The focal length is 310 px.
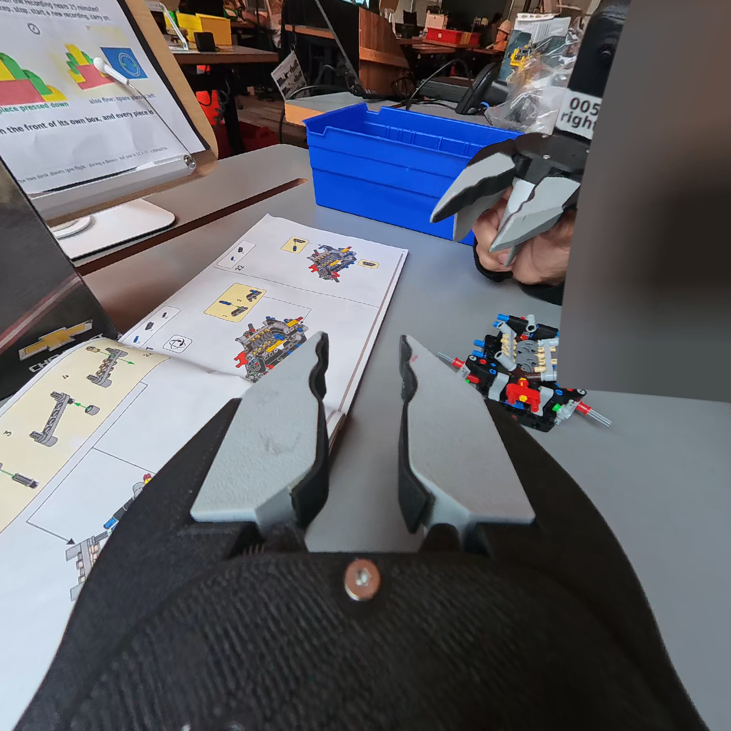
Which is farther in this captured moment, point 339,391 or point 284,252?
point 284,252

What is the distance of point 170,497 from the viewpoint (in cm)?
6.6

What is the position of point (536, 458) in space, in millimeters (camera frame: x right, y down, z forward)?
(42, 23, 75)

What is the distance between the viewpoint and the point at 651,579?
0.556 feet

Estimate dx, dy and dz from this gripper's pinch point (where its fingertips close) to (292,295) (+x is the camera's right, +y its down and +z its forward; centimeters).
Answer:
(-7.2, -5.4, 15.0)

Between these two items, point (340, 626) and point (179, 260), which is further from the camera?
point (179, 260)

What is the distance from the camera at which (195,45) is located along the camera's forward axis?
156.4 cm

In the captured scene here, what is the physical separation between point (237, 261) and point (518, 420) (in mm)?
313

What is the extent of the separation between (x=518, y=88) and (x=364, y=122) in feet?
0.997

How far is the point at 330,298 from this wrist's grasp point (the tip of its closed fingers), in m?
0.166

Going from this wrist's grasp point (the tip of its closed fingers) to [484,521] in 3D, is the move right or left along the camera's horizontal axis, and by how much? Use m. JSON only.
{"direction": "right", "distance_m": 0.024}

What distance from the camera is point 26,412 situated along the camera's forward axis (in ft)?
0.600

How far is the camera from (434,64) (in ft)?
11.996

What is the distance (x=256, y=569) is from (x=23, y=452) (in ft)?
0.694

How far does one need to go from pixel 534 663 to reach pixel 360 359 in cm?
21.9

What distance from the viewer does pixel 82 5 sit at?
268mm

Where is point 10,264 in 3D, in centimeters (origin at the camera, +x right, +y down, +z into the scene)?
(-20.5, -5.8, 17.7)

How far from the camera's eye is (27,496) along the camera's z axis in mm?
160

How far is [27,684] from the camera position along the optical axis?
4.71 inches

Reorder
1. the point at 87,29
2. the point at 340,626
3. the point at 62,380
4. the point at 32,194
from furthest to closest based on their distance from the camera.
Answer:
the point at 87,29 > the point at 32,194 > the point at 62,380 > the point at 340,626

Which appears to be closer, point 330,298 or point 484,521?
point 484,521

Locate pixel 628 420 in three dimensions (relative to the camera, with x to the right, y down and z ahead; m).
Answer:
(0.209, 0.044, 0.244)

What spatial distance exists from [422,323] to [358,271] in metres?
0.102

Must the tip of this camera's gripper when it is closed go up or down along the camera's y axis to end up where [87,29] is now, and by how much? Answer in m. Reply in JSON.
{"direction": "up", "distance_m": 0.283}

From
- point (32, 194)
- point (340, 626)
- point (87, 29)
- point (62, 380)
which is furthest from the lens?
point (87, 29)

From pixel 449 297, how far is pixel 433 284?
0.088 ft

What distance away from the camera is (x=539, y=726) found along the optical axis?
37 millimetres
